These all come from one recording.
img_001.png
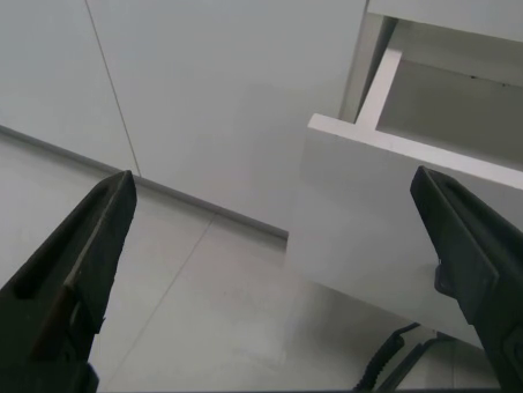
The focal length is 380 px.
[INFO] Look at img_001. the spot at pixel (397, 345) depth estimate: 0.623 metres
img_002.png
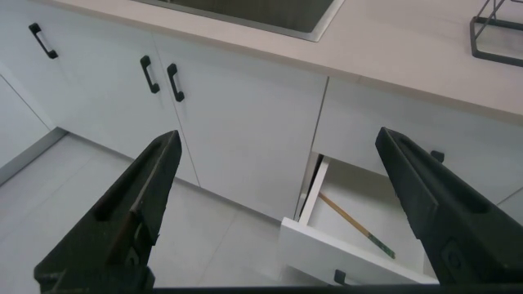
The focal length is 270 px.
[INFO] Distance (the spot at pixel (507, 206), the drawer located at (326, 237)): 0.325 metres
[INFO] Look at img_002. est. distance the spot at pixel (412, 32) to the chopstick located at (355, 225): 0.445 metres
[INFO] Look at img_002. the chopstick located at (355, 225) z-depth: 0.658 metres
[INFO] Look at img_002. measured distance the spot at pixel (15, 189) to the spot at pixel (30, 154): 0.158 metres
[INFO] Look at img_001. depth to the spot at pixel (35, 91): 0.671 metres
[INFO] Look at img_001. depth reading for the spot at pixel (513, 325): 0.083 metres
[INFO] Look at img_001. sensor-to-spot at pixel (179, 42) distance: 0.472 metres
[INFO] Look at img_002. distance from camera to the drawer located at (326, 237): 0.501 metres
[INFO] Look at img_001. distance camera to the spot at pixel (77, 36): 0.535 metres
